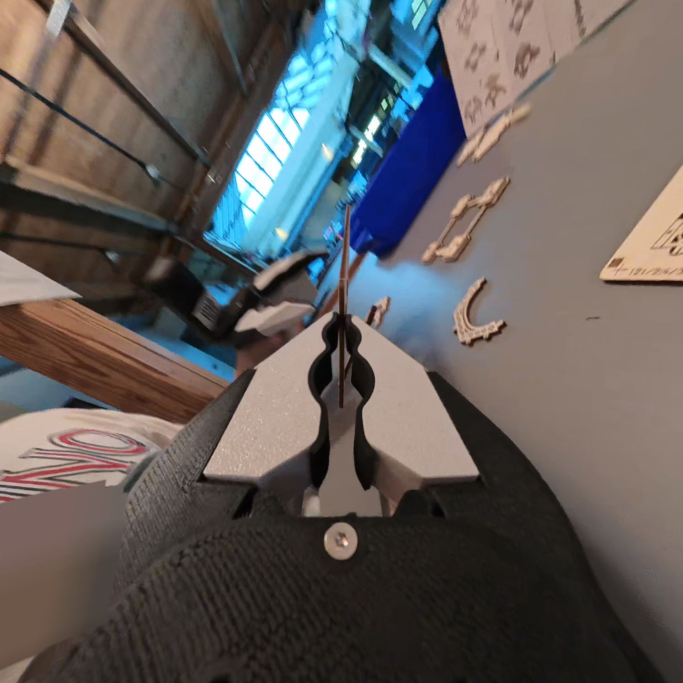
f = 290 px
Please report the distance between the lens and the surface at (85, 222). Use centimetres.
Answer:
345.1 cm
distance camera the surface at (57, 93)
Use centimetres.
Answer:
246.9 cm
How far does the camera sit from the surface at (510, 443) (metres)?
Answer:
0.071 m
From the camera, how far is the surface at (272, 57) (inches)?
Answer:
178.5 in
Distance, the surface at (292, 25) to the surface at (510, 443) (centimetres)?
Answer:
625.0 cm
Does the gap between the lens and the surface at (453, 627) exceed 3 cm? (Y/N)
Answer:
Y
